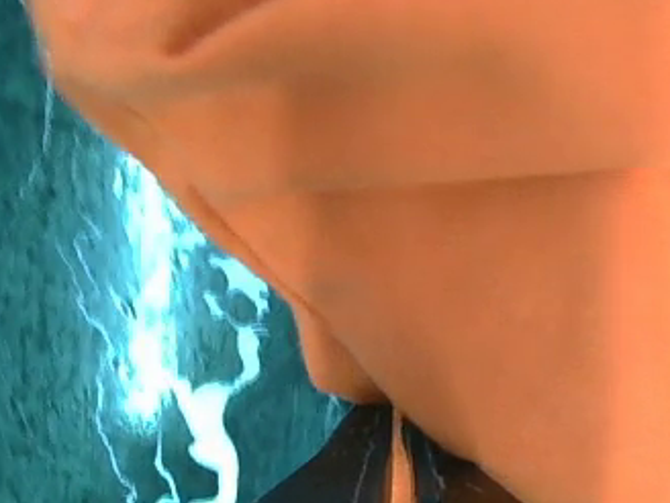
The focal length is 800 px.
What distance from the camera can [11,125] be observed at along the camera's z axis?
0.442ft

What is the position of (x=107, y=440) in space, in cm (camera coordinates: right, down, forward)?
(-4.4, 3.7, 15.8)

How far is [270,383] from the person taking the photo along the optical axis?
0.493 feet

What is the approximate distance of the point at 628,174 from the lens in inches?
4.61

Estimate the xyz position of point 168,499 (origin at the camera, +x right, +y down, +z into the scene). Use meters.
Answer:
(-0.034, 0.051, 0.163)

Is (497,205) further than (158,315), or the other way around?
(158,315)

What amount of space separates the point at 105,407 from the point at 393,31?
0.297 feet

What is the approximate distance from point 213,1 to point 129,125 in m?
0.023

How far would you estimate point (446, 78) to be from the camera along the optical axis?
0.374 ft

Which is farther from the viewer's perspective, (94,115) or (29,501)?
(29,501)

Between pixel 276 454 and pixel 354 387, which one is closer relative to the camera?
pixel 354 387

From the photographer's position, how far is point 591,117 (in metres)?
0.114

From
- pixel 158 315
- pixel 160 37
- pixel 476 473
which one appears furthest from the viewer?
pixel 158 315

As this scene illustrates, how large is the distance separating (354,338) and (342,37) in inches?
1.79

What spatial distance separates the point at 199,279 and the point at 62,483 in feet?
0.183

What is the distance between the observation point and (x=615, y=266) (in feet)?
0.395

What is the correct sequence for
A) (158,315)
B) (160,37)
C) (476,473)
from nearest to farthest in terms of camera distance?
(476,473) → (160,37) → (158,315)

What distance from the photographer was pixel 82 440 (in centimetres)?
15.8

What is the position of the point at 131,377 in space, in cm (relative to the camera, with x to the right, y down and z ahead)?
(-3.8, 2.4, 15.2)

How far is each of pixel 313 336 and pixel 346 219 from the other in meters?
0.021

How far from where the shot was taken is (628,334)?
0.122m

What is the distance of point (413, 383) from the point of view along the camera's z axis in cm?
12.5

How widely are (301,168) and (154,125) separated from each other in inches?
0.91
